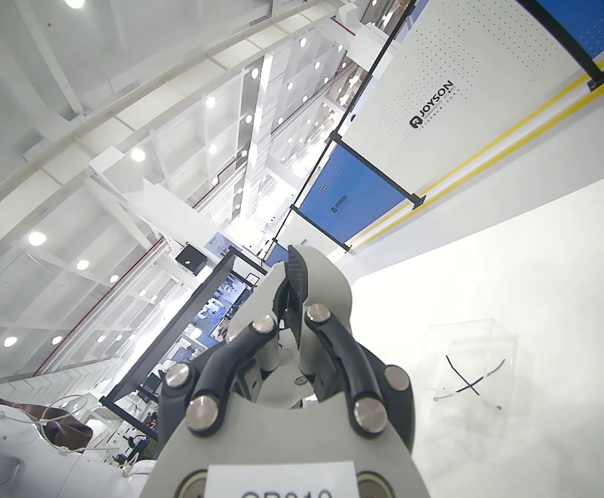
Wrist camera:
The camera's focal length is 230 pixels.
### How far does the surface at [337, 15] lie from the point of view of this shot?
around 157.0 inches

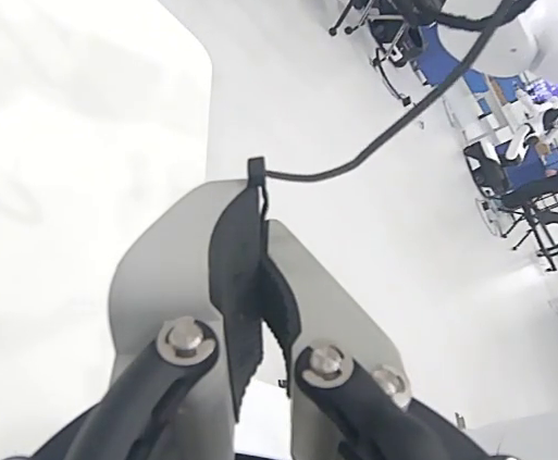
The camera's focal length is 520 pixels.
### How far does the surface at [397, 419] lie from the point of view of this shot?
around 3.1 inches

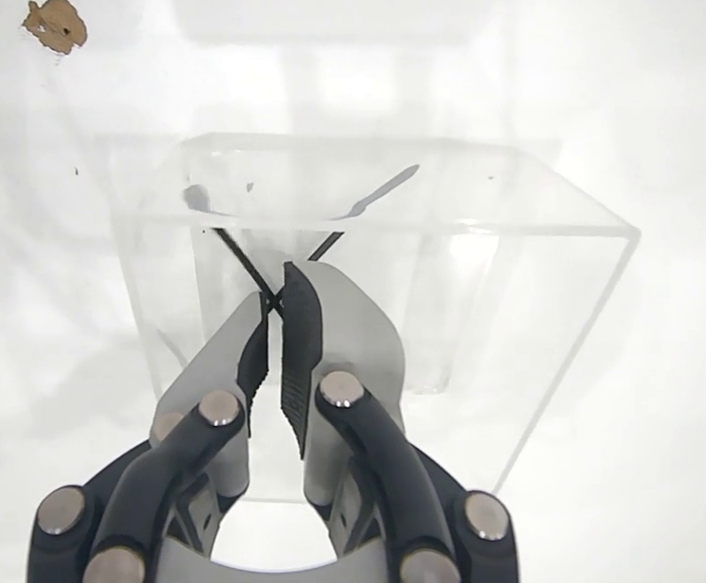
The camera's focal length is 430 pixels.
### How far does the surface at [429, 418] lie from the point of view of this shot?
around 7.0 inches

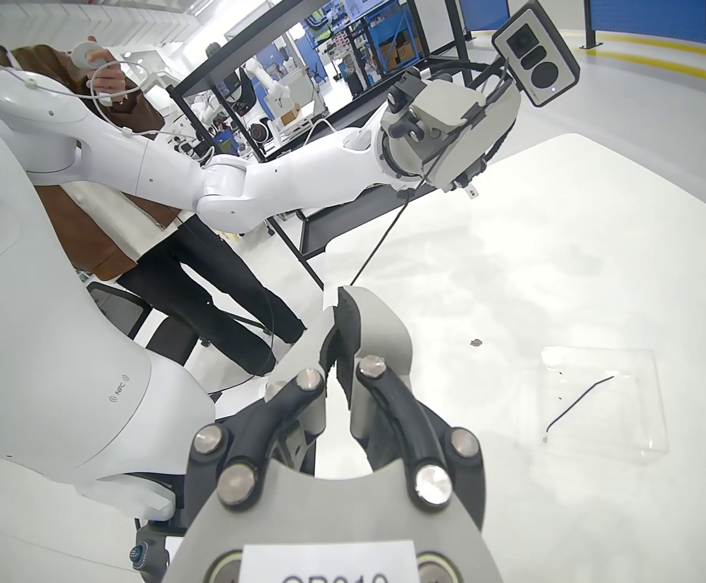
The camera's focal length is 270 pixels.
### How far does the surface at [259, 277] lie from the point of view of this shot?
around 75.6 inches

